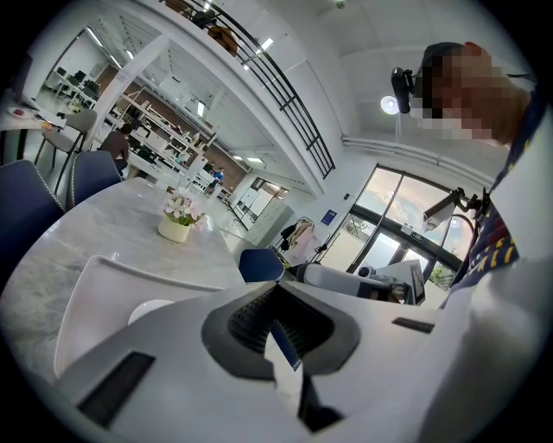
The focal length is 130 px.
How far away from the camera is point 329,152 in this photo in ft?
12.024

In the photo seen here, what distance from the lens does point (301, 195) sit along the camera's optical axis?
4.208 m

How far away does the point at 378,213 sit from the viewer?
9.308 feet

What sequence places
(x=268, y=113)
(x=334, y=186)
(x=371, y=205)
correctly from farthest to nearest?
(x=334, y=186)
(x=371, y=205)
(x=268, y=113)

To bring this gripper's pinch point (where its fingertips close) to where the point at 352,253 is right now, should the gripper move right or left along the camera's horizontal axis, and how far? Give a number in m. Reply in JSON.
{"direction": "right", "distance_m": 1.839}

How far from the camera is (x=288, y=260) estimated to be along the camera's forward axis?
10.697ft

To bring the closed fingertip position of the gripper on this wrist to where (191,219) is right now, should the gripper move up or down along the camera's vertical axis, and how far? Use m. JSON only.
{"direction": "up", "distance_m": 0.047}

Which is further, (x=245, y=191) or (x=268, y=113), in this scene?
(x=245, y=191)

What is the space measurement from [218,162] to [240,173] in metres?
1.026

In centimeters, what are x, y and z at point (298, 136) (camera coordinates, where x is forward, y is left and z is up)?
(272.9, -53.2, 188.8)

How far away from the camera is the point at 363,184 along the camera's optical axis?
319.7 centimetres

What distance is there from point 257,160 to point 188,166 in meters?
2.579

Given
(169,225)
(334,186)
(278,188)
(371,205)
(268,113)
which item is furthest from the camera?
(278,188)

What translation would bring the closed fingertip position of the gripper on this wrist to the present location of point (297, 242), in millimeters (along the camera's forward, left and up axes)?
(3087, -541, -570)

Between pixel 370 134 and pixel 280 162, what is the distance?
304.3 centimetres

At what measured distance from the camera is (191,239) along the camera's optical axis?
0.545 metres

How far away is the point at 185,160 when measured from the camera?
212.3cm

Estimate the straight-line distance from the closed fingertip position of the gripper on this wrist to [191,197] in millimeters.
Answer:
476

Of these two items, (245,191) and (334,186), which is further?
(245,191)

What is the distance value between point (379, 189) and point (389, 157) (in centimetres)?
107.0

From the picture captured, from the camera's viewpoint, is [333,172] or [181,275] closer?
[181,275]

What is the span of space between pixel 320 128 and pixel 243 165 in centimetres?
329.7

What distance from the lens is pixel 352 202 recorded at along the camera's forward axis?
3188mm

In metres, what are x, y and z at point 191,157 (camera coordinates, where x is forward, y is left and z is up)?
(2.237, 1.693, 1.203)

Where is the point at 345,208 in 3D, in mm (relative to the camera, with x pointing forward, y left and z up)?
(3226, -1843, 231)

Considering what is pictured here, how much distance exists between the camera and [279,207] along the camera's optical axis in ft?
13.308

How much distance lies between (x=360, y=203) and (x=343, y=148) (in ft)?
7.208
